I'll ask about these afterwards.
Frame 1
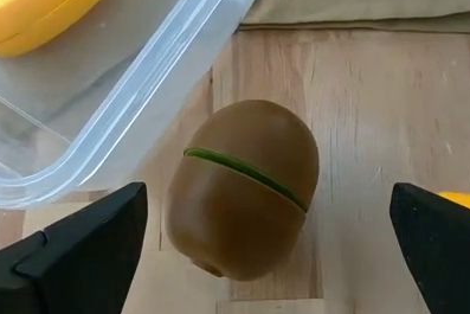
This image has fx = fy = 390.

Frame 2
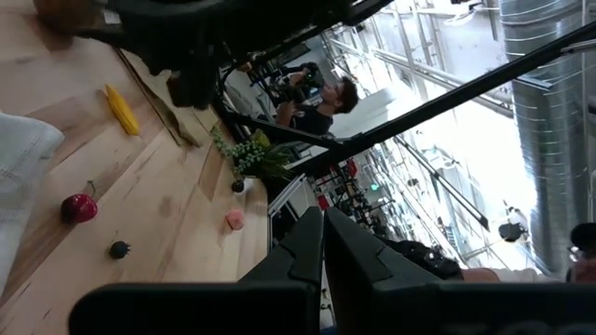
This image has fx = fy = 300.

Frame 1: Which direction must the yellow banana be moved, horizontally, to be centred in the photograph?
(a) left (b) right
b
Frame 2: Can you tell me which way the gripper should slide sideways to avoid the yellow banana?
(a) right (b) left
a
